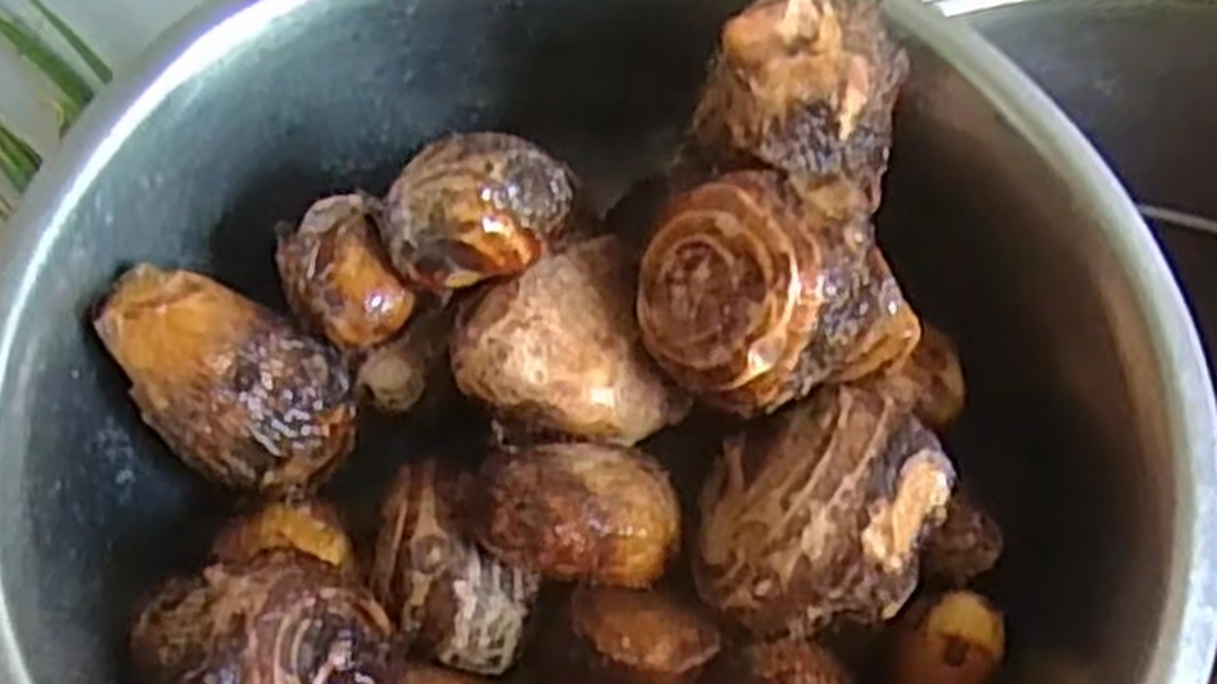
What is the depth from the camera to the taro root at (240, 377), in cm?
21.3
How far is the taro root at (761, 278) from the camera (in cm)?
20.1
